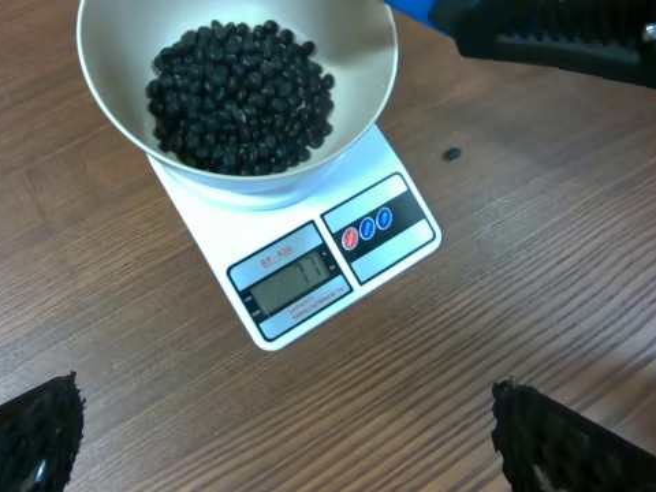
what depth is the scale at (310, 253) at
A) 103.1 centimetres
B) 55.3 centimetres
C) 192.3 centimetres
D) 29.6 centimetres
D)
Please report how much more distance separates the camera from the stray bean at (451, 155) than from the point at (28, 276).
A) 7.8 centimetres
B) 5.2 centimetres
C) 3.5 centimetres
A)
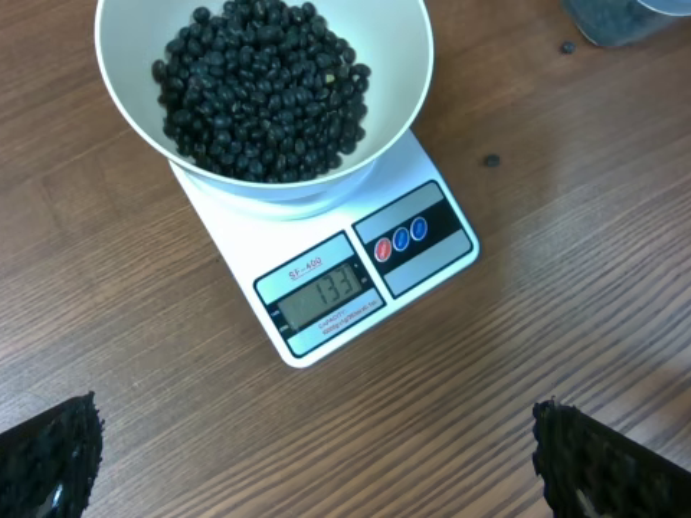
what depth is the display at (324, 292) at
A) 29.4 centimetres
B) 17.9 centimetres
A)
